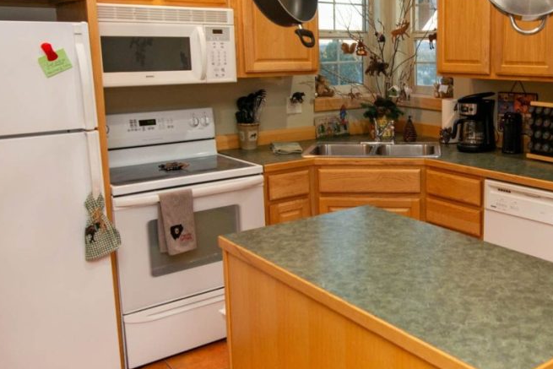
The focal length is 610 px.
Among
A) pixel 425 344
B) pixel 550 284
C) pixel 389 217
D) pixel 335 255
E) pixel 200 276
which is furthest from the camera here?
pixel 200 276

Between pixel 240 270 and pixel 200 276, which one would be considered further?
pixel 200 276

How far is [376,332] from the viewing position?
1422 mm

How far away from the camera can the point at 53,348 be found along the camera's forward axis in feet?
9.54

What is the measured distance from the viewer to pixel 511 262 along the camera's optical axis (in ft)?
5.54

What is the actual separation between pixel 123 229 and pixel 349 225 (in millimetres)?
1320

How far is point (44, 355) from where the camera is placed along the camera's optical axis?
9.49 ft

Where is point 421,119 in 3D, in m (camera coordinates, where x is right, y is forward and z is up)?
(1.04, 4.19, 0.47)

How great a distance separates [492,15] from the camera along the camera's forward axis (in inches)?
126

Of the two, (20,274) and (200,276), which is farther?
(200,276)

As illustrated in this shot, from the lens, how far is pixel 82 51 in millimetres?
2729

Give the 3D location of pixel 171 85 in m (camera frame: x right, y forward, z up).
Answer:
(-0.55, 3.65, 0.57)

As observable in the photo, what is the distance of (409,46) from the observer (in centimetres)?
424

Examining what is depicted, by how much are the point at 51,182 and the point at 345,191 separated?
153 centimetres

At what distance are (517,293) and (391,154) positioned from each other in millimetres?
2554

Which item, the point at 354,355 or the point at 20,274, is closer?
the point at 354,355

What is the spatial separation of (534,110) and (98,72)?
2.16m

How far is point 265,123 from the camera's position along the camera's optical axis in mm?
4053

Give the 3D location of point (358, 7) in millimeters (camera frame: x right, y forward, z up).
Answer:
(611, 4347, 1301)

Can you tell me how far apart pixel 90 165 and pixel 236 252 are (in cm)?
108

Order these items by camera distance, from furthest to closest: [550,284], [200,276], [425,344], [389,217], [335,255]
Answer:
[200,276]
[389,217]
[335,255]
[550,284]
[425,344]

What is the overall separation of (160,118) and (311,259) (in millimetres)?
2043

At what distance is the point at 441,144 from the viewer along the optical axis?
3.81 m
